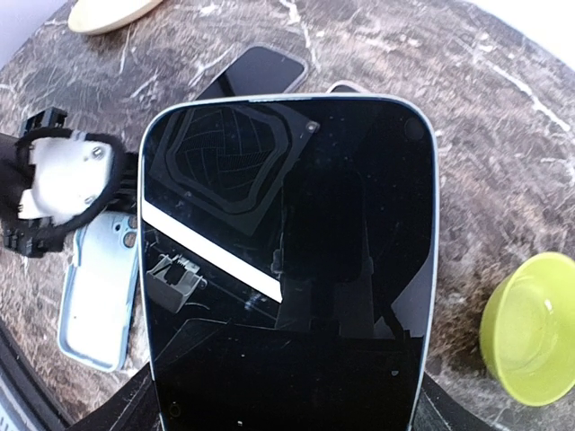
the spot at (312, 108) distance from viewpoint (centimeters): 7.1
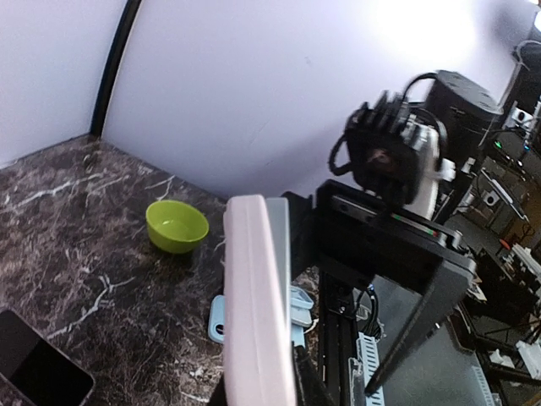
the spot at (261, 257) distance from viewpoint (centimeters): 8.1
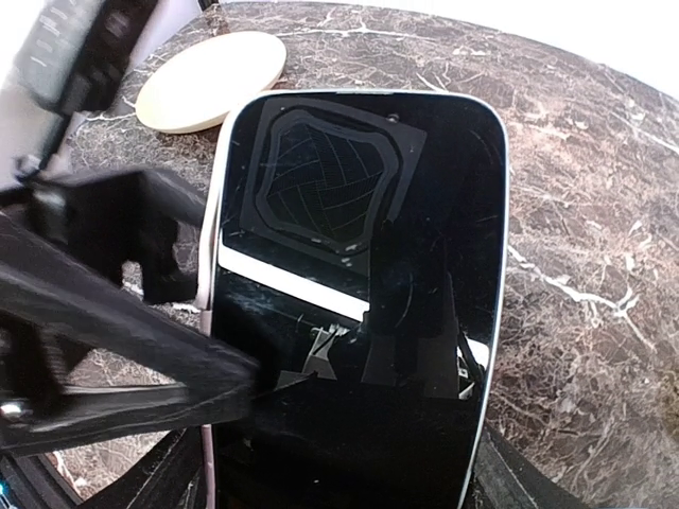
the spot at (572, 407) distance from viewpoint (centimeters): 19.8
